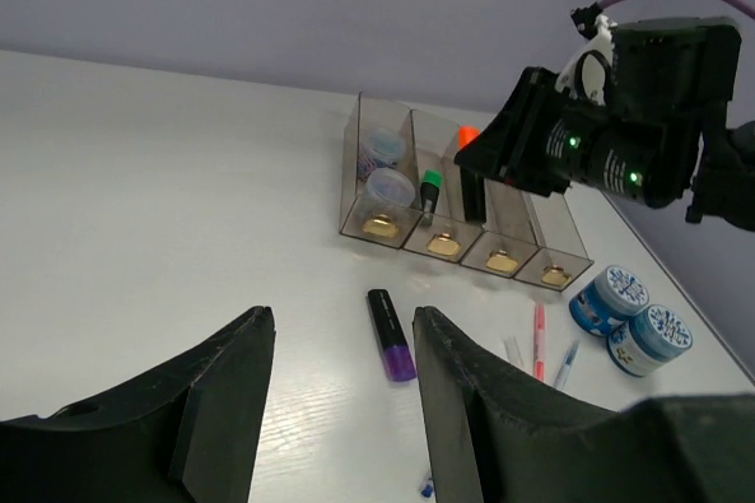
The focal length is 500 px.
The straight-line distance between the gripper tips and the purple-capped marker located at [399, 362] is 338 mm.
